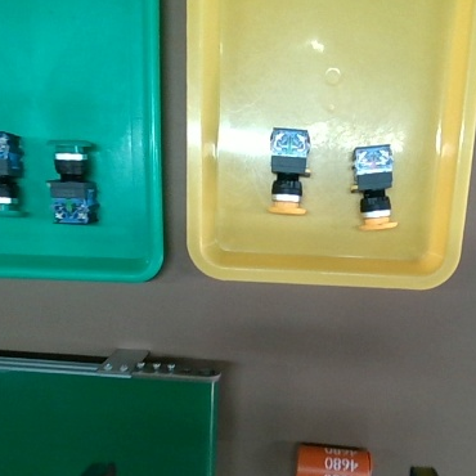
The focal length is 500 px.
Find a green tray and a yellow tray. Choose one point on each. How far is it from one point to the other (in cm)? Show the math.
Green tray: pixel (41, 64), depth ≈ 46.7 cm
Yellow tray: pixel (355, 64), depth ≈ 46.8 cm
Difference in the image plane ≈ 29.7 cm
Depth difference = 46.8 - 46.7 = 0.1 cm
Total distance = √(difference in the image plane² + depth difference²) = √(29.7² + 0.1²) = 29.7 cm
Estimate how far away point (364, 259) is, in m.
0.510
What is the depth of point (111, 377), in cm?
46.6
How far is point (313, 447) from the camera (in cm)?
55.0
